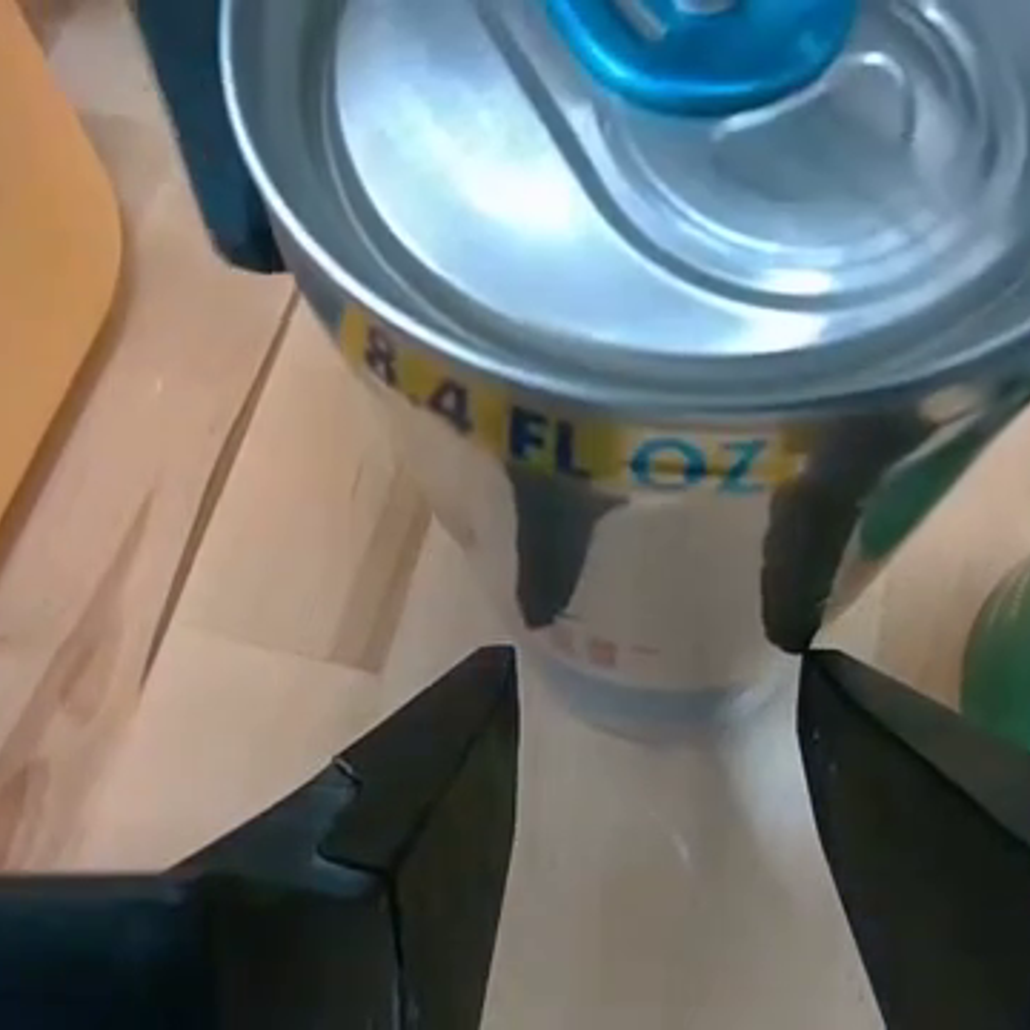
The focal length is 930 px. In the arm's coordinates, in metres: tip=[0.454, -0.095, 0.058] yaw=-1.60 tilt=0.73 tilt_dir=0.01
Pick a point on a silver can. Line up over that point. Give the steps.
Silver can: at (728, 258)
Going straight down, the gripper lands at: (663, 685)
Gap right in the image ≈ 0.002 m
Gap up in the image ≈ 0.014 m
Image right, in the arm's axes = (cos(yaw), sin(yaw)) = (cos(-1.60), sin(-1.60)) = (-0.029, -1.000)
Image up, in the arm's axes = (-sin(yaw), cos(yaw)) = (1.000, -0.029)
Move = gap right × image right + gap up × image up = 0.002 × (-0.029, -1.000) + 0.014 × (1.000, -0.029) = (0.014, -0.002) m
Target = tip + move = (0.454, -0.095) + (0.014, -0.002) = (0.468, -0.097) m
Length of the move = √(0.014² + (-0.002)²) = 0.014 m
Lined up before moving (within 0.02 m)? 0.014 < 0.02, so yes
